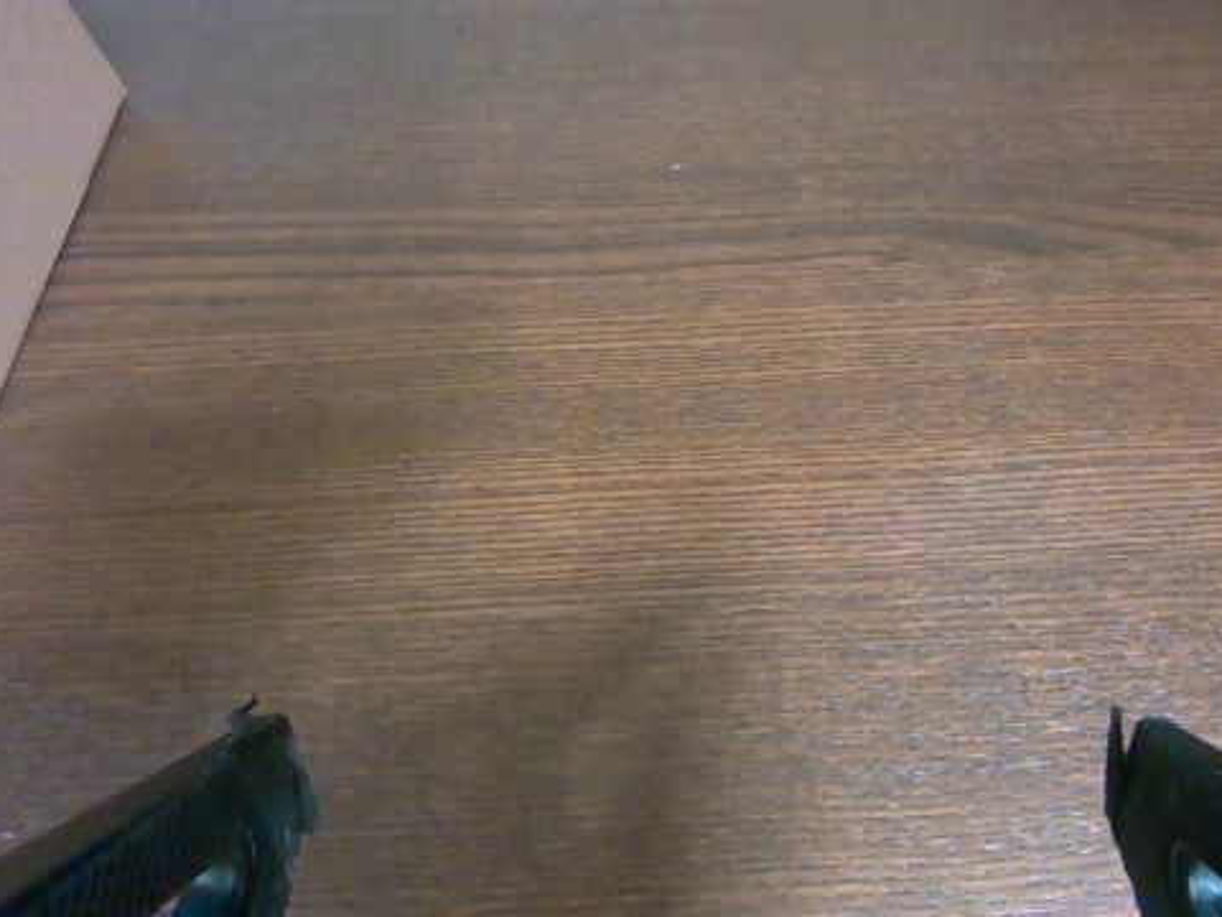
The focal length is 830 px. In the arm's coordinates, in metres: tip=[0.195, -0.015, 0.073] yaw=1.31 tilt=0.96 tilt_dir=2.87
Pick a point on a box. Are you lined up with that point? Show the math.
Box: pixel (16, 90)
Spot straight below the gripper: (706, 839)
Error right in the image ≈ -0.199 m
Error up in the image ≈ 0.186 m
Image right, in the arm's axes = (cos(yaw), sin(yaw)) = (cos(1.31), sin(1.31)) = (0.258, 0.966)
Image up, in the arm's axes = (-sin(yaw), cos(yaw)) = (-0.966, 0.258)
Move = error right × image right + error up × image up = -0.199 × (0.258, 0.966) + 0.186 × (-0.966, 0.258) = (-0.231, -0.144) m
Goal = tip + move = (0.195, -0.015) + (-0.231, -0.144) = (-0.036, -0.159) m
Distance to move = √((-0.231)² + (-0.144)²) = 0.272 m
Lined up (within 0.02 m)? 0.272 ≥ 0.02, so no
